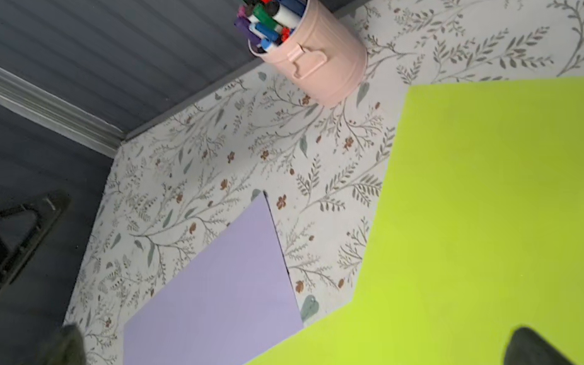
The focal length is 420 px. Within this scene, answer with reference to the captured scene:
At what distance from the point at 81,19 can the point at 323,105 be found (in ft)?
1.411

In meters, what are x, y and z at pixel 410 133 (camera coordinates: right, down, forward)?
(0.122, -0.049, 0.431)

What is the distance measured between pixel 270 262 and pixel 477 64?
0.298 metres

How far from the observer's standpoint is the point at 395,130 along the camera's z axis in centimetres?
44.6

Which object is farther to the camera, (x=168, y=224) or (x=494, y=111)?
(x=168, y=224)

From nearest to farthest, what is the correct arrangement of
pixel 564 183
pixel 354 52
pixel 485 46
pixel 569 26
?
pixel 564 183 → pixel 569 26 → pixel 485 46 → pixel 354 52

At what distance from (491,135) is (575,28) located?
0.372 feet

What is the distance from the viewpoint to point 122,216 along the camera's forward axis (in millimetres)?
788

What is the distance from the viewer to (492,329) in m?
0.329

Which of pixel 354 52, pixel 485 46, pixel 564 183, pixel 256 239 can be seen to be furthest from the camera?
pixel 256 239

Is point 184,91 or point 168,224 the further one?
point 184,91

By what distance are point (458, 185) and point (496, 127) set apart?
0.060 meters

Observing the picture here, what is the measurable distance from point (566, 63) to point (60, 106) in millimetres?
868

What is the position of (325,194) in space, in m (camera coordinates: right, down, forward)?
(0.037, 0.009, 0.482)

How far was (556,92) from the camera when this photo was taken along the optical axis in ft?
1.137

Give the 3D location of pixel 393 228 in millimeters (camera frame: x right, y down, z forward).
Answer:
(95, 37, 410)

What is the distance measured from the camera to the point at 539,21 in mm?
375

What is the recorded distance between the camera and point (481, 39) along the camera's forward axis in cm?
41.1

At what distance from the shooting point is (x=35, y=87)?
2.683ft

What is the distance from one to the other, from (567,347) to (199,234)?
1.452 ft

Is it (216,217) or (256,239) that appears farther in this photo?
(216,217)

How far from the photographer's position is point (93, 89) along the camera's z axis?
817mm

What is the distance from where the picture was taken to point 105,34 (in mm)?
688
